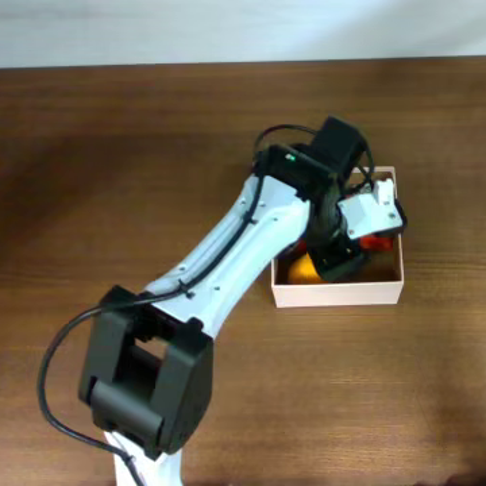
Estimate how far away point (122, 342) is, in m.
0.47
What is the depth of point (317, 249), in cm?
75.2
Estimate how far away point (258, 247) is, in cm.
53.6
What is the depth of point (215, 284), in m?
0.50
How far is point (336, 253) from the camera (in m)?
0.76
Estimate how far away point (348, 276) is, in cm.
82.3
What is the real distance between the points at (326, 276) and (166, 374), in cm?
31.9
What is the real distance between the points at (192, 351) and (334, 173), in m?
0.25
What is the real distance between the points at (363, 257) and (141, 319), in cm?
31.6
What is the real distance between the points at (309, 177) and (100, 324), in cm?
23.4
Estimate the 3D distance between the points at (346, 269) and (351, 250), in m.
0.03
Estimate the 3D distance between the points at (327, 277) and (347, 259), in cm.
3.4
